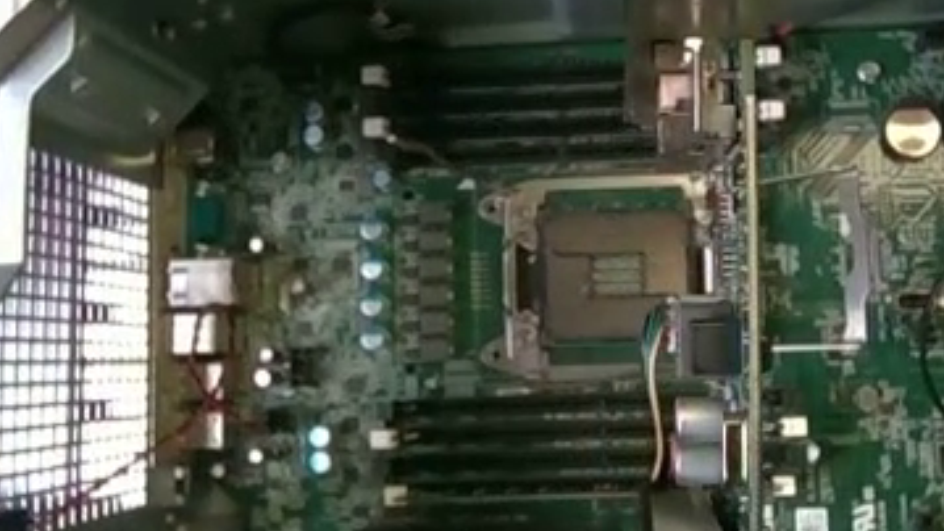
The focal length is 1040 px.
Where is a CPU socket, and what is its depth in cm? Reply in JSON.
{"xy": [600, 245], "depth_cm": 39.0}
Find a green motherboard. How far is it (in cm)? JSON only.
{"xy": [448, 403], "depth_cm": 38.5}
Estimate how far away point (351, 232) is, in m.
0.40
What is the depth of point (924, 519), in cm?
36.6
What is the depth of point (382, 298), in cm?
39.2
